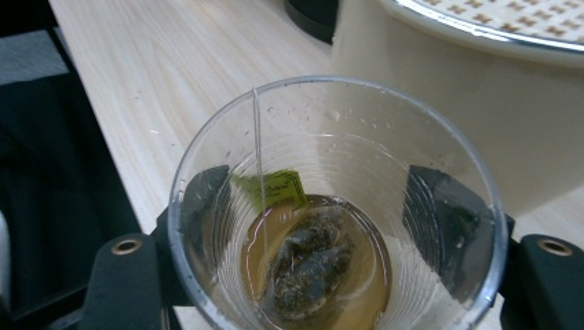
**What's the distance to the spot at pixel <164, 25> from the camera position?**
Approximately 29.6 centimetres.

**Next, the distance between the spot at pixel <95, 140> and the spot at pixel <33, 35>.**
Just about 118.3 centimetres.

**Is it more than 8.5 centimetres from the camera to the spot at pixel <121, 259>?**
no

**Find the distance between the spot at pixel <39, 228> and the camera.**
Estimated at 21.8 centimetres.

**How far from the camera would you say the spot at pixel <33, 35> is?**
It's roughly 109.2 centimetres from the lens.

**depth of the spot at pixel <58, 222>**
23.1 centimetres, roughly.

